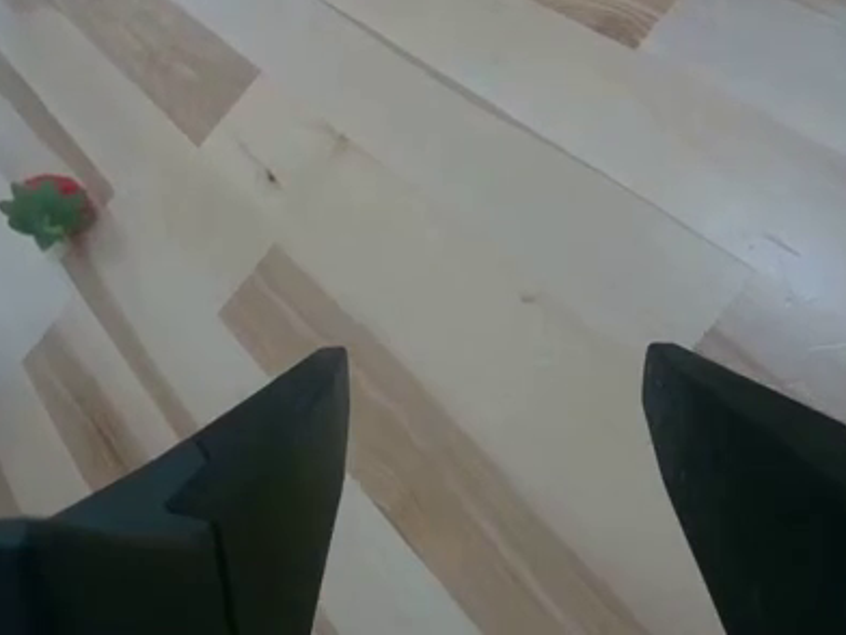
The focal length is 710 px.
A gripper closing on the strawberry needs an opening of about 0.04 metres.
